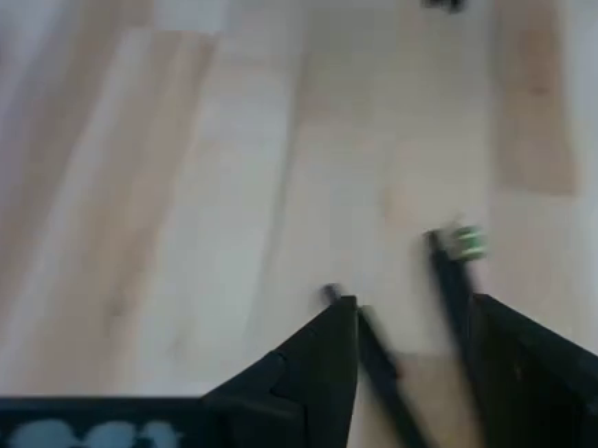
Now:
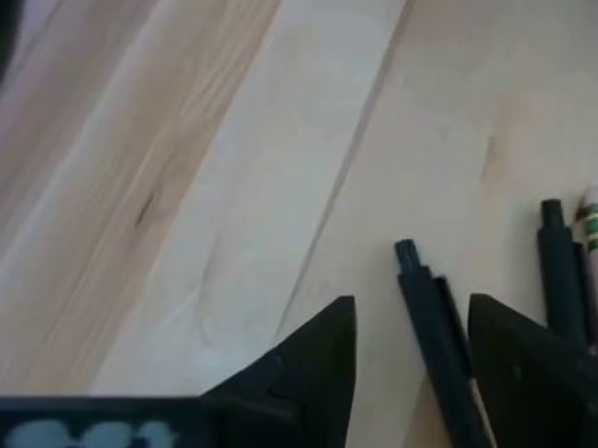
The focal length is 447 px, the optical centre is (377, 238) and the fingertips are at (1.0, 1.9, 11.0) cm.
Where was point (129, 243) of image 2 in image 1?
[106, 326]
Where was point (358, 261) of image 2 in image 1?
[296, 307]
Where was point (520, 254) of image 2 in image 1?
[419, 276]
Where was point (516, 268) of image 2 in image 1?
[416, 288]
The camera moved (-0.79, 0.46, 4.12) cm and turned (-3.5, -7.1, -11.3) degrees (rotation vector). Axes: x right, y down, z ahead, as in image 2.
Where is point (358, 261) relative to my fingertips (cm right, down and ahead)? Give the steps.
Match in image 1: (296, 307)
Lens distortion: small
Corrected for the turn = (296, 307) rotated by (3.5, 7.1, 11.3) degrees = (343, 267)
Disparity in x = 343 - 358 = -15 px
Pixels from centre = 343 - 377 = -34 px
Depth = (focal length · move right - pixels from centre · move ahead) / disparity = (447 · (-0.79) - (-34) · 4.12) / (-15) = (-353.13 - (-140.08)) / (-15) = -213.05 / (-15) = 14.2 cm
Right of the camera = (x - centre x) · depth / focal length = (358 - 377) · 14.2 / 447 = -0.6 cm
Down from the camera = (y - centre y) · depth / focal length = (261 - 238) · 14.2 / 447 = 0.7 cm
From the fingertips = (right, down, depth) - fingertips = (-0.6, 0.7, 14.2) - (1.0, 1.9, 11.0) = (-1.6, -1.2, 3.2) cm
Is that point where the fingertips would close? no
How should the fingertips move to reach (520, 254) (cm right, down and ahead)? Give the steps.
Match in image 1: (419, 276)
Lens distortion: small
Corrected for the turn = (419, 276) rotated by (3.5, 7.1, 11.3) degrees = (469, 262)
Disparity in x = 469 - 520 = -51 px
Pixels from centre = 469 - 377 = 92 px
Depth = (focal length · move right - pixels from centre · move ahead) / disparity = (447 · (-0.79) - 92 · 4.12) / (-51) = (-353.13 - 379.04) / (-51) = -732.17 / (-51) = 14.4 cm
Right of the camera = (x - centre x) · depth / focal length = (520 - 377) · 14.4 / 447 = 4.6 cm
Down from the camera = (y - centre y) · depth / focal length = (254 - 238) · 14.4 / 447 = 0.5 cm
From the fingertips = (right, down, depth) - fingertips = (4.6, 0.5, 14.4) - (1.0, 1.9, 11.0) = (3.6, -1.4, 3.4) cm
Is that point where the fingertips would close? no
